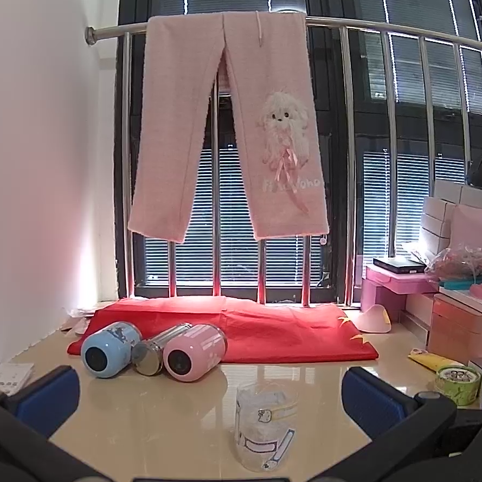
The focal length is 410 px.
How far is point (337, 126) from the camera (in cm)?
110.0
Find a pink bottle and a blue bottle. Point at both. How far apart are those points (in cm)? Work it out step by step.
Pink bottle: pixel (191, 353), depth ≈ 65.2 cm
Blue bottle: pixel (107, 351), depth ≈ 67.0 cm
Offset in the image plane ≈ 14.6 cm
Depth offset = 67.0 - 65.2 = 1.8 cm
Total distance = √(offset in the image plane² + depth offset²) = √(14.6² + 1.8²) = 14.7 cm
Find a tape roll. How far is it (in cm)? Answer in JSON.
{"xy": [456, 380], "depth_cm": 53.3}
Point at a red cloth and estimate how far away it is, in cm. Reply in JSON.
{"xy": [263, 334], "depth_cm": 88.8}
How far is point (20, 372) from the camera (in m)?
0.68
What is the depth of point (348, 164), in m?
1.08
